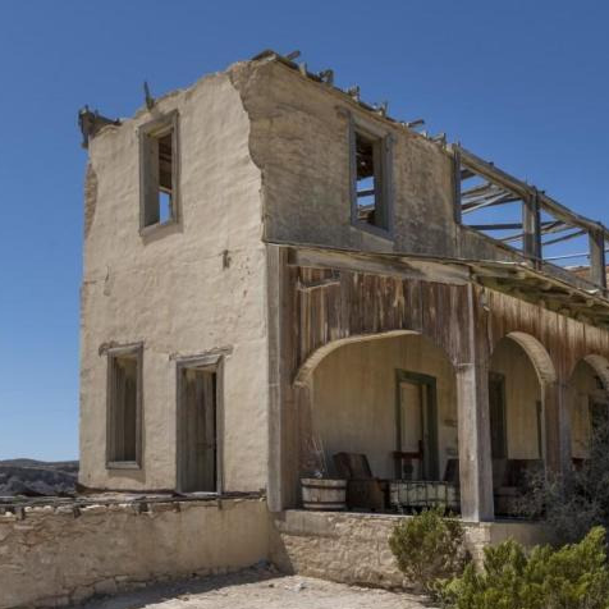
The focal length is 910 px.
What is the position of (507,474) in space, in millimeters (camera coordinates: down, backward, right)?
(2265, -11905, 2713)

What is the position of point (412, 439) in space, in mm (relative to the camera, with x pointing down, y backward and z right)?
(2194, -14571, 1760)

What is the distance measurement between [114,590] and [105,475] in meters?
4.46

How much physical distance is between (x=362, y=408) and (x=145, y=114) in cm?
595

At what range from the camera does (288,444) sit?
39.1 ft

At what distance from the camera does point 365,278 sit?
11424 mm

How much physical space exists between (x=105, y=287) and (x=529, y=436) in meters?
8.07

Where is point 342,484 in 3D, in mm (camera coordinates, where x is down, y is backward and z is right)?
(2331, -11622, 490)

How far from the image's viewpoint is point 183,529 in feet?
36.0

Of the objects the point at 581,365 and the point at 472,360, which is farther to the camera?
the point at 581,365

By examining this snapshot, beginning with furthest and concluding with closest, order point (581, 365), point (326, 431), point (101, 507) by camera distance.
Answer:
point (581, 365) > point (326, 431) > point (101, 507)

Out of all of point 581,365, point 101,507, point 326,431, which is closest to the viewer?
point 101,507

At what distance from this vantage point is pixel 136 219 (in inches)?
578

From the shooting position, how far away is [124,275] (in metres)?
14.7

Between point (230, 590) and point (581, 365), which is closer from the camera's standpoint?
point (230, 590)

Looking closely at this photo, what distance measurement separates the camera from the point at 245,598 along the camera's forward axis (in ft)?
32.8

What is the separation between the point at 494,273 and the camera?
1068 cm

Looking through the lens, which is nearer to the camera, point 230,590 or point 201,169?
point 230,590

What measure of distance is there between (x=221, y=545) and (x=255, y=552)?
21.0 inches

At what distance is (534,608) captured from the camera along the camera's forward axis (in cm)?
469

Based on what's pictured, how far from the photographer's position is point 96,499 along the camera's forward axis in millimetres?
11058

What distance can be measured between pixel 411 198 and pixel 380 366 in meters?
2.93

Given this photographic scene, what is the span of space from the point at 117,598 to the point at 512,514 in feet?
16.1
